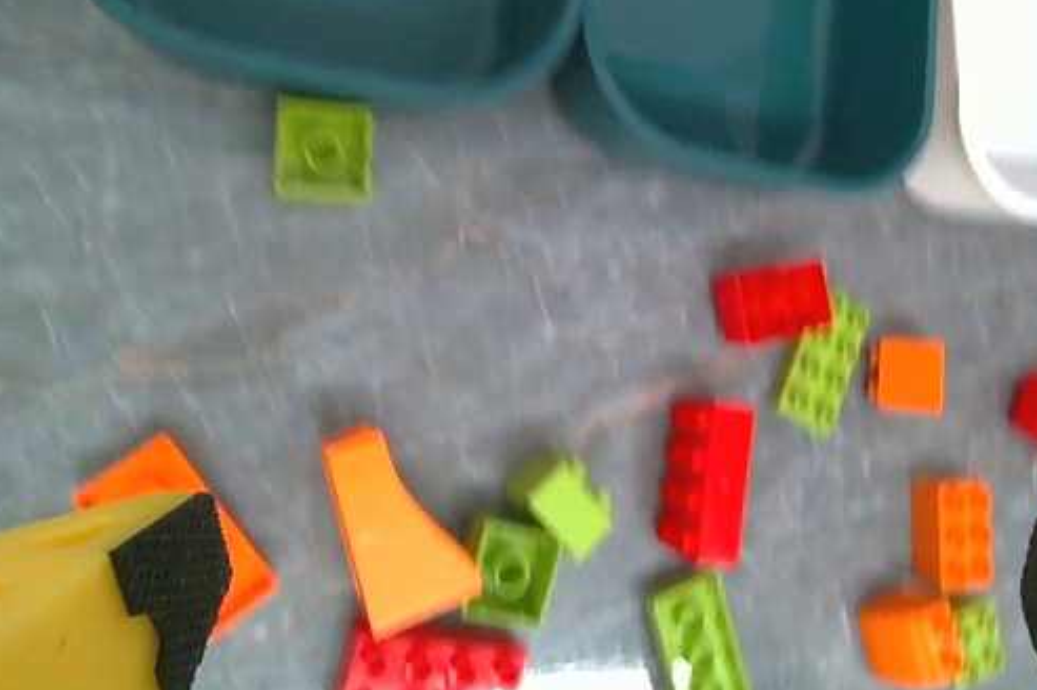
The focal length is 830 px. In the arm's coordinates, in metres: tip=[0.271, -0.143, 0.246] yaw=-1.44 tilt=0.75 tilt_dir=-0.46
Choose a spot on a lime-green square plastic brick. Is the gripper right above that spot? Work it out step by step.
Lime-green square plastic brick: pixel (693, 619)
Going straight down, the gripper lands at: (338, 411)
Error right in the image ≈ 0.144 m
Error up in the image ≈ -0.089 m
Image right, in the arm's axes = (cos(yaw), sin(yaw)) = (cos(-1.44), sin(-1.44)) = (0.130, -0.991)
Image up, in the arm's axes = (-sin(yaw), cos(yaw)) = (0.991, 0.130)
Move = error right × image right + error up × image up = 0.144 × (0.130, -0.991) + (-0.089) × (0.991, 0.130) = (-0.069, -0.154) m
New position = tip + move = (0.271, -0.143) + (-0.069, -0.154) = (0.202, -0.297) m
Distance to move = √((-0.069)² + (-0.154)²) = 0.169 m
Lined up (within 0.02 m)? 0.169 ≥ 0.02, so no
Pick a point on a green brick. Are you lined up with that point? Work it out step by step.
Green brick: pixel (514, 552)
Going straight down, the gripper lands at: (338, 411)
Error right in the image ≈ 0.061 m
Error up in the image ≈ -0.051 m
Image right, in the arm's axes = (cos(yaw), sin(yaw)) = (cos(-1.44), sin(-1.44)) = (0.130, -0.991)
Image up, in the arm's axes = (-sin(yaw), cos(yaw)) = (0.991, 0.130)
Move = error right × image right + error up × image up = 0.061 × (0.130, -0.991) + (-0.051) × (0.991, 0.130) = (-0.043, -0.067) m
New position = tip + move = (0.271, -0.143) + (-0.043, -0.067) = (0.228, -0.210) m
Distance to move = √((-0.043)² + (-0.067)²) = 0.080 m
Lined up (within 0.02 m)? 0.080 ≥ 0.02, so no
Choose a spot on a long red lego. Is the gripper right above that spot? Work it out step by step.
Long red lego: pixel (701, 518)
Going straight down, the gripper lands at: (338, 411)
Error right in the image ≈ 0.134 m
Error up in the image ≈ -0.045 m
Image right, in the arm's axes = (cos(yaw), sin(yaw)) = (cos(-1.44), sin(-1.44)) = (0.130, -0.991)
Image up, in the arm's axes = (-sin(yaw), cos(yaw)) = (0.991, 0.130)
Move = error right × image right + error up × image up = 0.134 × (0.130, -0.991) + (-0.045) × (0.991, 0.130) = (-0.027, -0.139) m
New position = tip + move = (0.271, -0.143) + (-0.027, -0.139) = (0.244, -0.282) m
Distance to move = √((-0.027)² + (-0.139)²) = 0.142 m
Lined up (within 0.02 m)? 0.142 ≥ 0.02, so no
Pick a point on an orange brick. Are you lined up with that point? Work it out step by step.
Orange brick: pixel (953, 531)
Going straight down, the gripper lands at: (338, 411)
Error right in the image ≈ 0.279 m
Error up in the image ≈ -0.066 m
Image right, in the arm's axes = (cos(yaw), sin(yaw)) = (cos(-1.44), sin(-1.44)) = (0.130, -0.991)
Image up, in the arm's axes = (-sin(yaw), cos(yaw)) = (0.991, 0.130)
Move = error right × image right + error up × image up = 0.279 × (0.130, -0.991) + (-0.066) × (0.991, 0.130) = (-0.029, -0.285) m
New position = tip + move = (0.271, -0.143) + (-0.029, -0.285) = (0.242, -0.428) m
Distance to move = √((-0.029)² + (-0.285)²) = 0.286 m
Lined up (within 0.02 m)? 0.286 ≥ 0.02, so no
